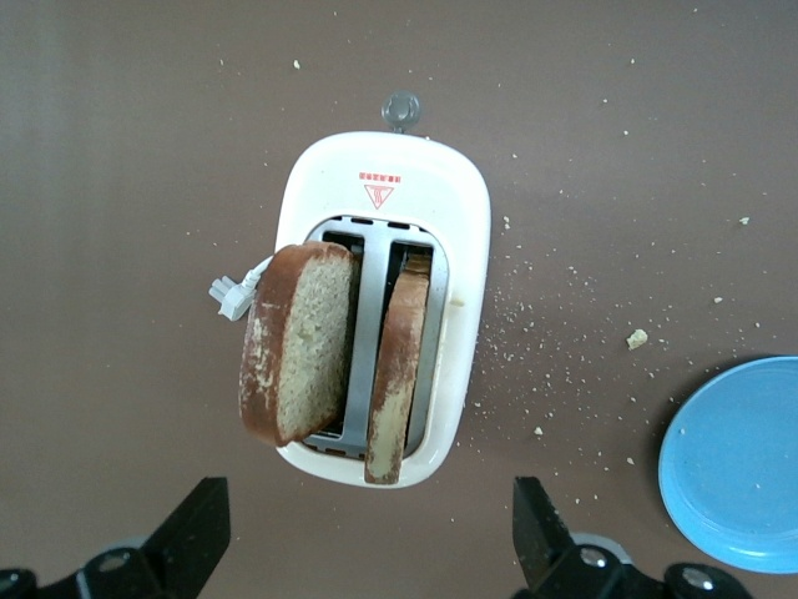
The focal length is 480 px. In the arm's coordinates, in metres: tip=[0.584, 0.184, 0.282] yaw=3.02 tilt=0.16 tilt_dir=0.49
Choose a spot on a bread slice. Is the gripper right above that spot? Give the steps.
Bread slice: at (297, 340)
Where the gripper would land: (399, 414)
Offset right in the picture ≈ -0.050 m
Offset up in the picture ≈ 0.032 m
Picture right, in the arm's axes = (cos(yaw), sin(yaw)) = (cos(3.02), sin(3.02)) = (-0.993, 0.121)
Picture up, in the arm's axes = (-sin(yaw), cos(yaw)) = (-0.121, -0.993)
Move = offset right × picture right + offset up × picture up = -0.050 × (-0.993, 0.121) + 0.032 × (-0.121, -0.993) = (0.046, -0.038) m
Goal = tip + move = (0.584, 0.184) + (0.046, -0.038) = (0.630, 0.146) m
Length of the move = √(0.046² + (-0.038)²) = 0.060 m
Lined up (within 0.02 m)? 0.060 ≥ 0.02, so no
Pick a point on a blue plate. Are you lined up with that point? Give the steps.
Blue plate: at (730, 446)
Where the gripper would land: (399, 414)
Offset right in the picture ≈ 0.266 m
Offset up in the picture ≈ -0.116 m
Picture right, in the arm's axes = (cos(yaw), sin(yaw)) = (cos(3.02), sin(3.02)) = (-0.993, 0.121)
Picture up, in the arm's axes = (-sin(yaw), cos(yaw)) = (-0.121, -0.993)
Move = offset right × picture right + offset up × picture up = 0.266 × (-0.993, 0.121) + (-0.116) × (-0.121, -0.993) = (-0.250, 0.147) m
Goal = tip + move = (0.584, 0.184) + (-0.250, 0.147) = (0.334, 0.331) m
Length of the move = √((-0.250)² + 0.147²) = 0.290 m
Lined up (within 0.02 m)? 0.290 ≥ 0.02, so no
